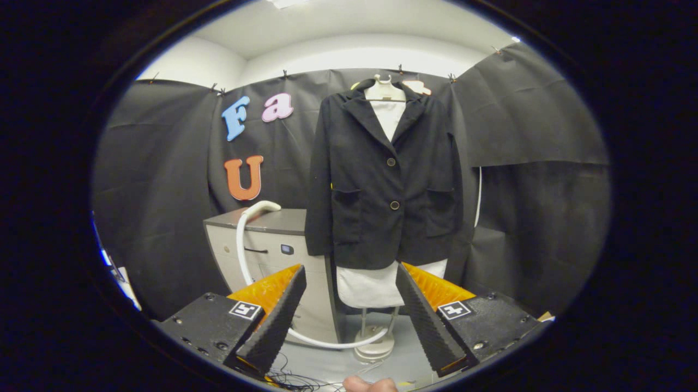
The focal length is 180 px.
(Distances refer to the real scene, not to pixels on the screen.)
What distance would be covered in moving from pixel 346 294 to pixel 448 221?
0.395 metres

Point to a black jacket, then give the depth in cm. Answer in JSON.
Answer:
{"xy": [384, 173], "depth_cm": 44.8}

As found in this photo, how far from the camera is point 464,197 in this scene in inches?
35.93

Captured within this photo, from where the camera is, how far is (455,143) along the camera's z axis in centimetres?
48.1

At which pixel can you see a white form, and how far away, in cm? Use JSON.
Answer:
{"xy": [386, 90], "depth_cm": 47.7}

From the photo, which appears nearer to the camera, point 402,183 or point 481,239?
point 402,183

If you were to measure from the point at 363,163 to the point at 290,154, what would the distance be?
600 mm

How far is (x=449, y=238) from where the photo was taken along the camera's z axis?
0.466 m

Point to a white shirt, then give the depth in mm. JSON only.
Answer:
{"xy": [381, 283], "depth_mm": 440}

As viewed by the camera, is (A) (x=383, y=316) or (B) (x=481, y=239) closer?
(B) (x=481, y=239)

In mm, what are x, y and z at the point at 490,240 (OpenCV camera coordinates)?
(826, 290, 789)

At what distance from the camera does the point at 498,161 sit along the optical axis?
2.042 ft

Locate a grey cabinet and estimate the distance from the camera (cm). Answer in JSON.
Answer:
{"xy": [272, 239], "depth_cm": 49.7}

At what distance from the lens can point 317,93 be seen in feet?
2.785

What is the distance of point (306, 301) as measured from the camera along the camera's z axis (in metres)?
0.546

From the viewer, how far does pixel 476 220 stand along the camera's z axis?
924 millimetres

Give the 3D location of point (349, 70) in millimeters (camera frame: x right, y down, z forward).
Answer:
(-30, -953, 833)

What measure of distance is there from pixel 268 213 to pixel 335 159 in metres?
0.453

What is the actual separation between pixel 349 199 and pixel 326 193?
0.212 feet

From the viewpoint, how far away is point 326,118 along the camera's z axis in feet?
1.546

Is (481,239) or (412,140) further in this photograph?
(481,239)
